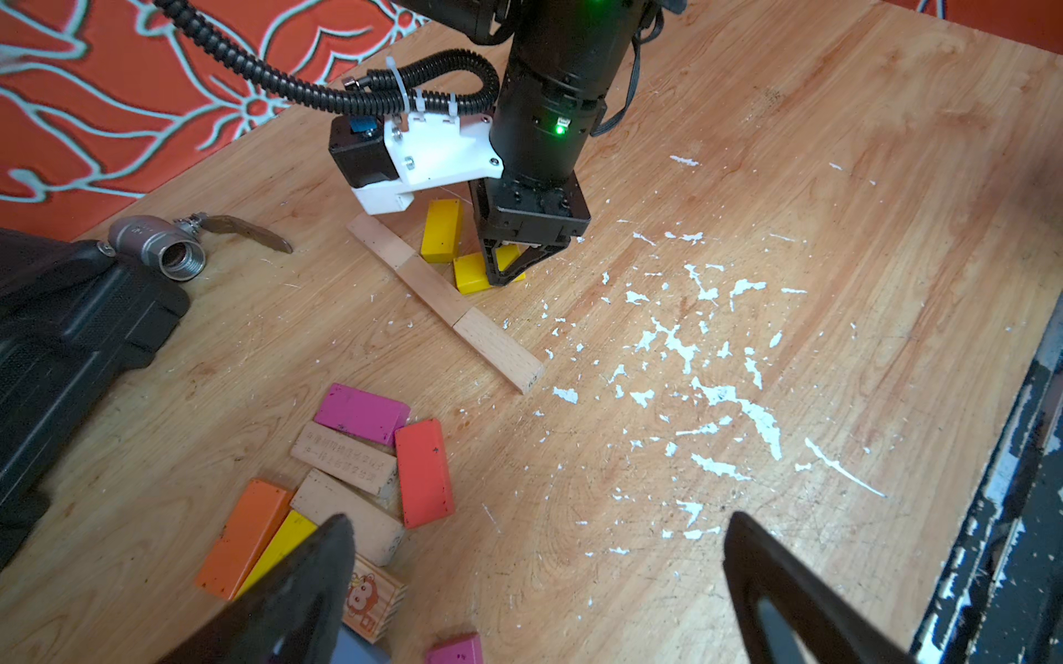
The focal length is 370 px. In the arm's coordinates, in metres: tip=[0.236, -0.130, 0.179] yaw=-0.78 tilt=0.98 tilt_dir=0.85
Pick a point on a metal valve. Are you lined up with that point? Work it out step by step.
Metal valve: at (173, 249)
Spot straight below the gripper: (560, 536)
Offset right in the image ≈ -0.346 m
Offset up in the image ≈ 0.216 m
Image right, in the arm's axes = (cos(yaw), sin(yaw)) = (cos(-0.78), sin(-0.78)) = (0.711, -0.703)
Image up, in the arm's axes = (-sin(yaw), cos(yaw)) = (0.703, 0.711)
Move = offset right × image right + offset up × image up = -0.346 × (0.711, -0.703) + 0.216 × (0.703, 0.711) = (-0.094, 0.397) m
Goal = tip + move = (0.236, -0.130) + (-0.094, 0.397) = (0.142, 0.267) m
Length of the move = √((-0.094)² + 0.397²) = 0.408 m
Lined up (within 0.02 m)? 0.408 ≥ 0.02, so no
